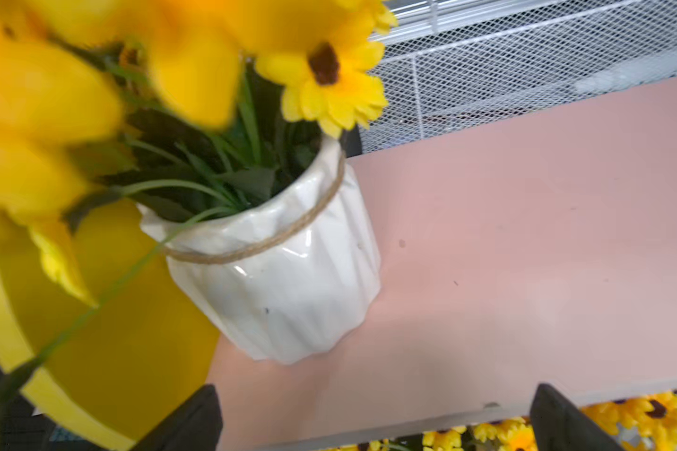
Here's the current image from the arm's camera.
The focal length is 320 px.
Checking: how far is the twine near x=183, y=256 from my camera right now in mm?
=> 115mm
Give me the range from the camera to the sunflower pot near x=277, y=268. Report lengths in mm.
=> 117mm
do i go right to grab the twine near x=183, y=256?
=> No
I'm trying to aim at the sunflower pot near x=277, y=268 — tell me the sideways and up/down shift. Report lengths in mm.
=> 35mm to the left and 20mm up
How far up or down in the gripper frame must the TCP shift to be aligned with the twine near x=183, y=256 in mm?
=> 25mm up
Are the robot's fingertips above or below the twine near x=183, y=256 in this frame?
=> Below
